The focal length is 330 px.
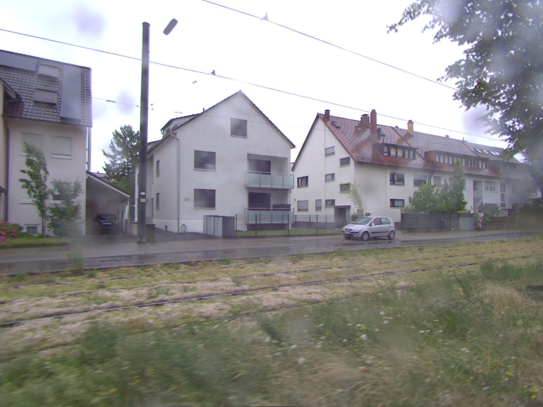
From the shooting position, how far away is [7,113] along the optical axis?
60.1 feet

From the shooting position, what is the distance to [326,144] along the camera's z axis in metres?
36.1

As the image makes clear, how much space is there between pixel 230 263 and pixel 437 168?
3526cm

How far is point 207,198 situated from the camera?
83.9ft

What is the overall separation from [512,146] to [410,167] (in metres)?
33.9

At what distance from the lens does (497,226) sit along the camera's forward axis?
36.1 m

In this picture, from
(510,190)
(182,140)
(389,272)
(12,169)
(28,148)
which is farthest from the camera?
(510,190)

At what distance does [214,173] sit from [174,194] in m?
3.45

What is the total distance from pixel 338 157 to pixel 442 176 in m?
11.3

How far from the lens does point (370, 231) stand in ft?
68.8

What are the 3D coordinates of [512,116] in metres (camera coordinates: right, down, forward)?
(3.98, -1.37, 5.53)

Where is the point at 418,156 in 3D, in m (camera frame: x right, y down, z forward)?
(17.00, -5.17, 38.74)

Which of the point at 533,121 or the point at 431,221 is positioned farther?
the point at 431,221

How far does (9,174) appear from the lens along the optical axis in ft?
62.3

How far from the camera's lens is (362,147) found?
114ft

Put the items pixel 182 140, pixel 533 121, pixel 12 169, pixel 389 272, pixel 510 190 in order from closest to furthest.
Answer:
pixel 533 121 → pixel 389 272 → pixel 12 169 → pixel 182 140 → pixel 510 190

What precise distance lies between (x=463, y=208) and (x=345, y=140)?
45.0ft

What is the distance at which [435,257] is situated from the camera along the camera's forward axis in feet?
39.1

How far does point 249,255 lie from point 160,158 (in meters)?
20.3

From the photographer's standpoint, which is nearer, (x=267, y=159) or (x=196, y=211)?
(x=196, y=211)

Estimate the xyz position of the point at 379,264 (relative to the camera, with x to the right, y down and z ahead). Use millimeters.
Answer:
(3344, 1803, 10299)

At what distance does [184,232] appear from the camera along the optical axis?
24391mm

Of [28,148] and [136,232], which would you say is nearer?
[28,148]
